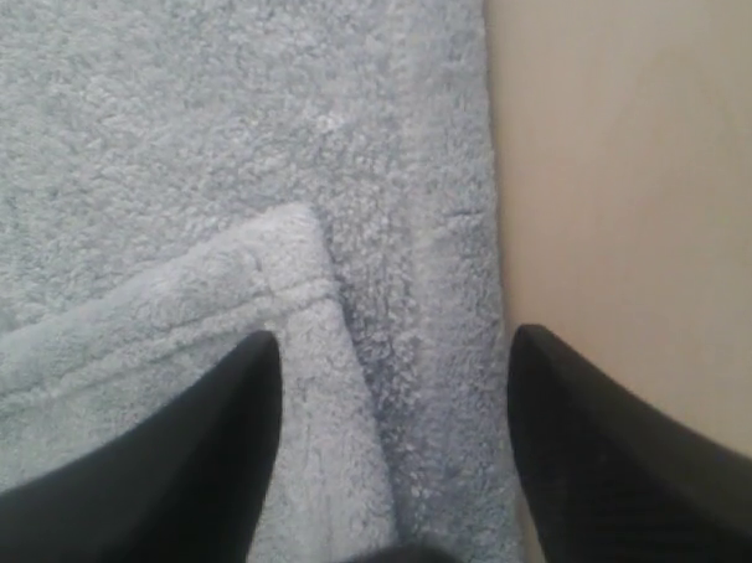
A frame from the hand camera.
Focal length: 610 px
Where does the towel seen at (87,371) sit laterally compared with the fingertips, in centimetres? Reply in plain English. The arm's lateral step to align the jaws with the towel seen at (87,371) is 8.5 cm left.
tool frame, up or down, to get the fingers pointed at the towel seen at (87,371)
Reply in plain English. In the gripper's own frame, the vertical direction toward the towel seen at (87,371) is down.
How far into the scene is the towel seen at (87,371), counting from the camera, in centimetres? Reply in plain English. The camera depth at the towel seen at (87,371) is 16.7 cm.
